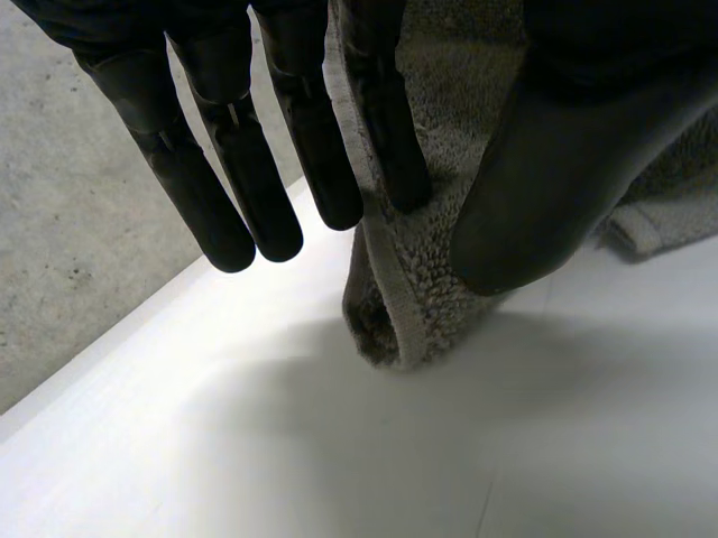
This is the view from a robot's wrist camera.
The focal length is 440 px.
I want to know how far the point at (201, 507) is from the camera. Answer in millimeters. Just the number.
165

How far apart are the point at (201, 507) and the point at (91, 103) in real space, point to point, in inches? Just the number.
22.9

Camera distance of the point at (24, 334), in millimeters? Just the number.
472

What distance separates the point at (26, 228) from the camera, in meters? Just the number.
0.491

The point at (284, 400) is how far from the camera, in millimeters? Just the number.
202

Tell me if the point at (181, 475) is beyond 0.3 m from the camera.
No

